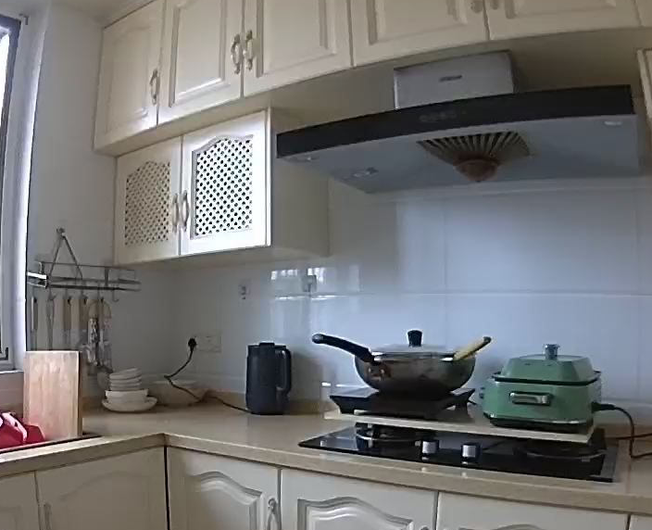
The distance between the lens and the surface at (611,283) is 1.460 m.
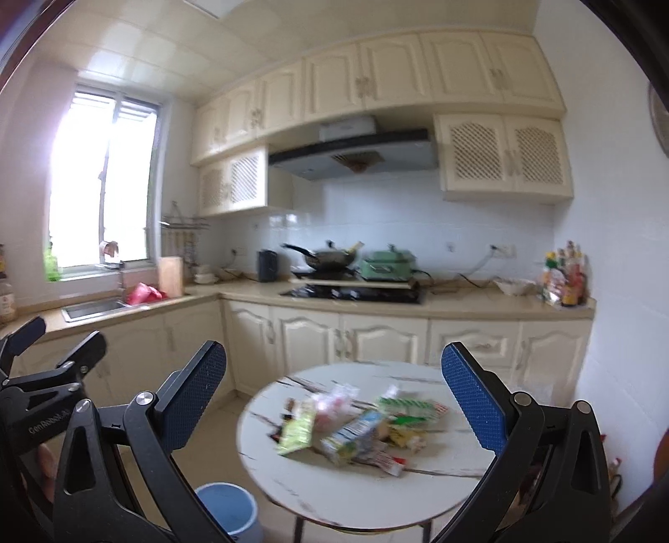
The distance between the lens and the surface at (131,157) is 1.386 m.
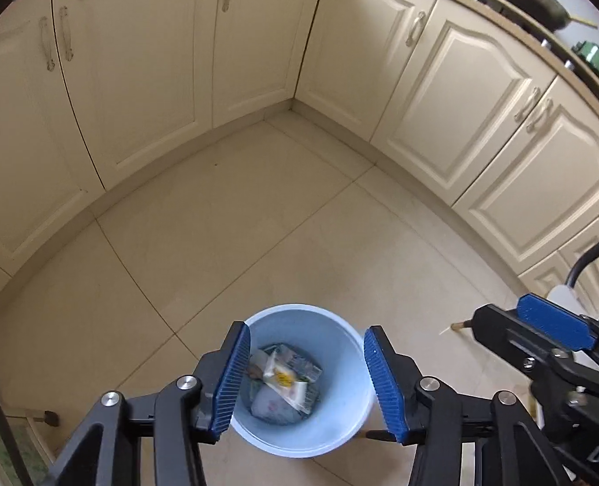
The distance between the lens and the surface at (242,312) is 0.671 m.
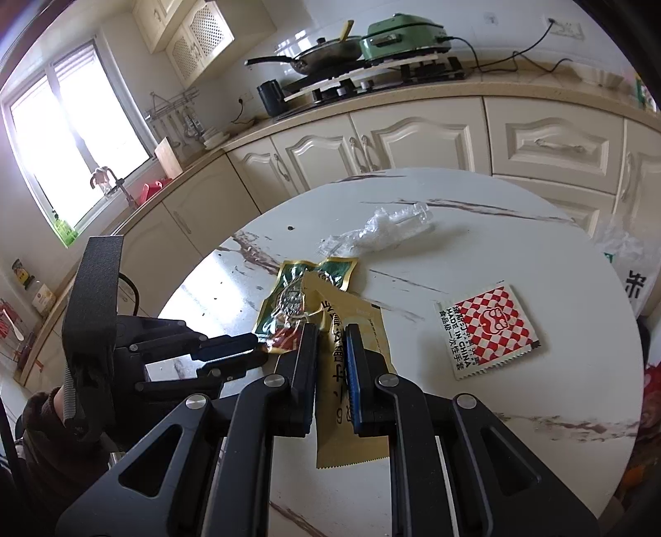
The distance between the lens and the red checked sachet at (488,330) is 0.147 m.
